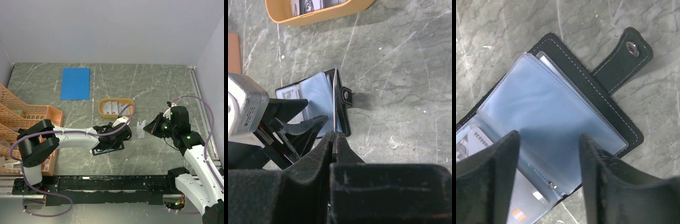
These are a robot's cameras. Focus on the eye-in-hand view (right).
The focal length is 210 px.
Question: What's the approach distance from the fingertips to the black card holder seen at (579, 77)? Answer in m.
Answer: 0.030 metres

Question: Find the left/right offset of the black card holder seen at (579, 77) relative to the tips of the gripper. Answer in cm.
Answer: right: 2.2 centimetres

